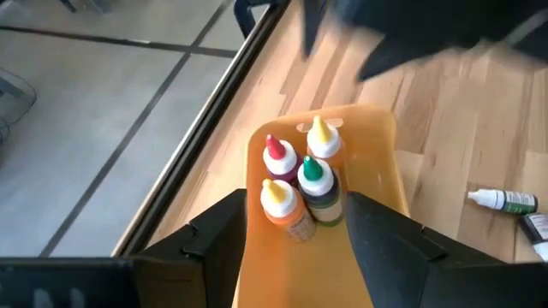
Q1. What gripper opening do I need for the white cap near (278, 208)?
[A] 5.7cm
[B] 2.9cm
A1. [B] 2.9cm

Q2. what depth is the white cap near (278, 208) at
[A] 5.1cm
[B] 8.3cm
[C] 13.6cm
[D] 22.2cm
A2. [D] 22.2cm

